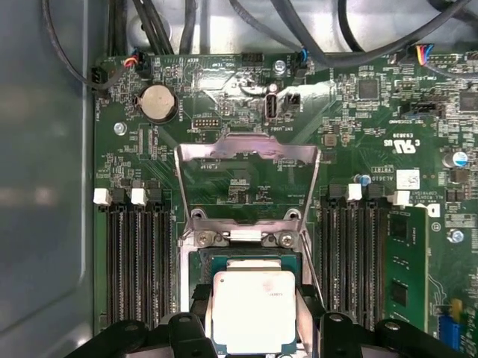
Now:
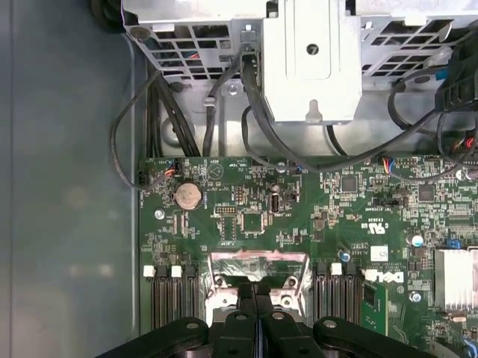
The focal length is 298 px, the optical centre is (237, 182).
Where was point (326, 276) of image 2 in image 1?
[339, 207]
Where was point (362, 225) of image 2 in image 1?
[385, 142]
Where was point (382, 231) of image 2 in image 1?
[412, 150]
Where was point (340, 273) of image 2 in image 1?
[359, 197]
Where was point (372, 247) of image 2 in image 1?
[398, 171]
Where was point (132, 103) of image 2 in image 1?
out of view
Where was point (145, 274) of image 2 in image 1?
[96, 201]
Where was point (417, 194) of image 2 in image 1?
[458, 101]
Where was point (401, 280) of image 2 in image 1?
[437, 215]
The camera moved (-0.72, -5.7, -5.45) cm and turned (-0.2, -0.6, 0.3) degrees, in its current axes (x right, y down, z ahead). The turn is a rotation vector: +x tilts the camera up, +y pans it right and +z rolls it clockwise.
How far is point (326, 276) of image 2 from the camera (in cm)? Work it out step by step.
Same point in image 1: (339, 207)
Lens distortion: small
Corrected for the turn = (339, 207) rotated by (0.2, 0.6, -0.3) degrees = (343, 205)
Shift in y = 205 - 276 = -71 px
Pixels from centre = 205 - 182 = 23 px
Depth = (focal length · move down - pixels from centre · move ahead) / shift = (298 · (-5.7) - 23 · (-5.45)) / (-71) = (-1698.6 - (-125.35)) / (-71) = -1573.25 / (-71) = 22.2 cm
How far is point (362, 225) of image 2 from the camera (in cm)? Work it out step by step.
Same point in image 1: (385, 142)
Lens distortion: small
Corrected for the turn = (385, 142) rotated by (0.2, 0.6, -0.3) degrees = (389, 140)
Shift in y = 140 - 225 = -85 px
Pixels from centre = 140 - 182 = -42 px
Depth = (focal length · move down - pixels from centre · move ahead) / shift = (298 · (-5.7) - (-42) · (-5.45)) / (-85) = (-1698.6 - 228.9) / (-85) = -1927.5 / (-85) = 22.7 cm
